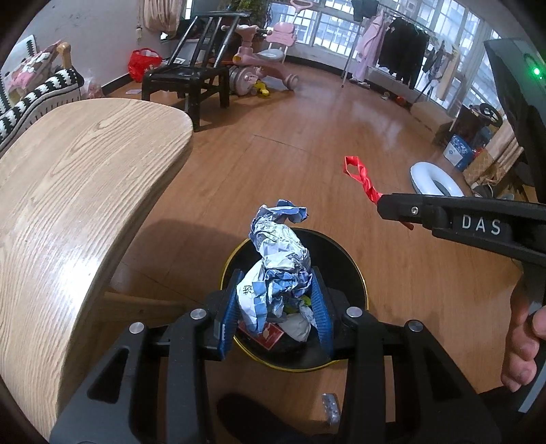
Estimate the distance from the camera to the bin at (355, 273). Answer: 34.8 cm.
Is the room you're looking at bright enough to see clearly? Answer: Yes, daylight from the windows at the back lights the room well enough to see clearly.
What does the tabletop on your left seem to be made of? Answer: Wood, or something wood-look
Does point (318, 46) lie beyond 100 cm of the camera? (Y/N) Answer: Y.
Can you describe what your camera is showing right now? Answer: A shiny crumpled wrapper is above a round black bin on the floor beside a table, with chairs, hanging clothes and windows further back in the room.
